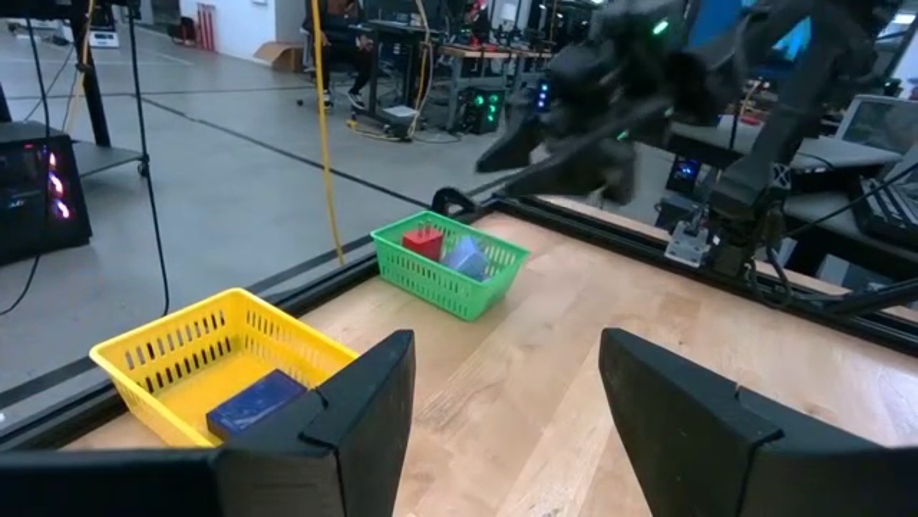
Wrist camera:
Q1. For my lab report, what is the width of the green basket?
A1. 160 millimeters

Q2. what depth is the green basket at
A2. 479 millimeters

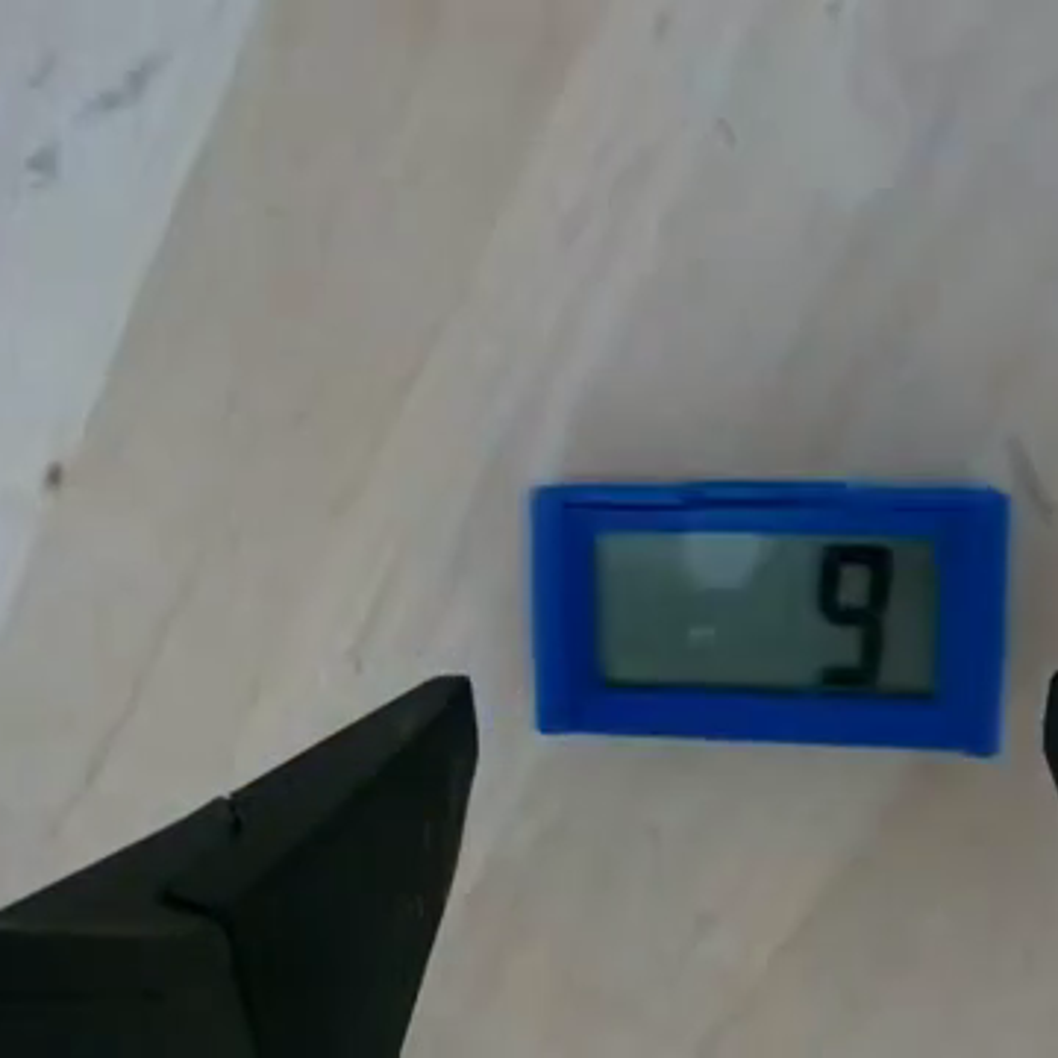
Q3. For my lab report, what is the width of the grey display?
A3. 38 millimeters

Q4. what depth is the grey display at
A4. 140 millimeters

